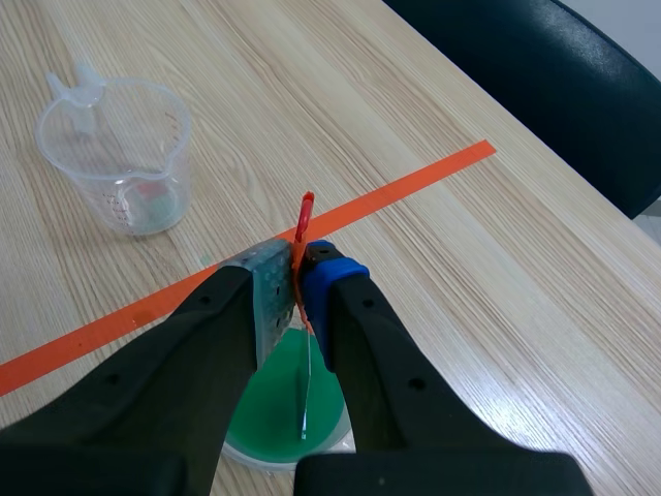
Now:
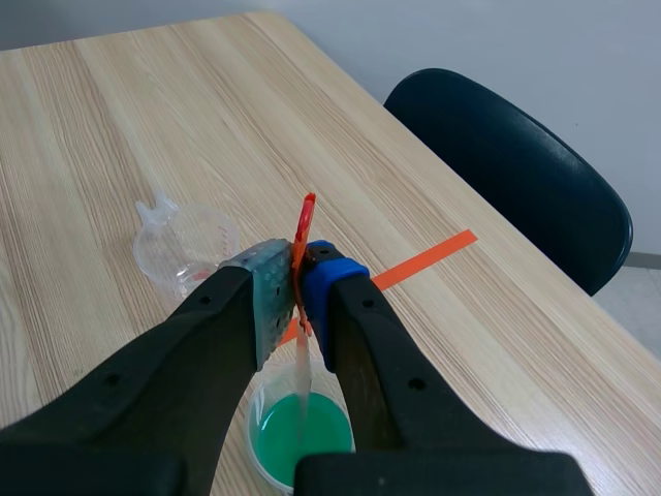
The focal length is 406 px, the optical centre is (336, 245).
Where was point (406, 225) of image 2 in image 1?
[410, 133]
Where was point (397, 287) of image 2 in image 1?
[400, 204]
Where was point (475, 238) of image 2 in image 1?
[494, 150]
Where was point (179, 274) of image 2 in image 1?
[118, 182]
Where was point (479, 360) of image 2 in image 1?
[503, 291]
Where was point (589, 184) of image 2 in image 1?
[635, 84]
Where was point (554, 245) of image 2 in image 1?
[586, 161]
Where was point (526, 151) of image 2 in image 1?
[556, 47]
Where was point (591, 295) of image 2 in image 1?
[632, 218]
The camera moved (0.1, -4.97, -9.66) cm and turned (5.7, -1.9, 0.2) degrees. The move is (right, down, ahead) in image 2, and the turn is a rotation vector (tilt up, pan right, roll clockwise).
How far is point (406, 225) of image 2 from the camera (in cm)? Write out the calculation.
In image 1: (410, 133)
Lens distortion: small
With the camera's turn undone = (410, 133) rotated by (-5.7, 1.9, -0.2) degrees = (422, 175)
Shift in y = 175 - 225 = -50 px
Pixels from centre = 175 - 245 = -70 px
Depth = (focal length * move down - pixels from centre * move ahead) / shift = (406 * (-4.97) - (-70) * (-9.66)) / (-50) = (-2017.82 - 676.2) / (-50) = -2694.02 / (-50) = 53.9 cm
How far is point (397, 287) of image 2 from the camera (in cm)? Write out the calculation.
In image 1: (400, 204)
Lens distortion: small
With the camera's turn undone = (400, 204) rotated by (-5.7, 1.9, -0.2) degrees = (413, 244)
Shift in y = 244 - 287 = -43 px
Pixels from centre = 244 - 245 = -1 px
Depth = (focal length * move down - pixels from centre * move ahead) / shift = (406 * (-4.97) - (-1) * (-9.66)) / (-43) = (-2017.82 - 9.66) / (-43) = -2027.48 / (-43) = 47.2 cm
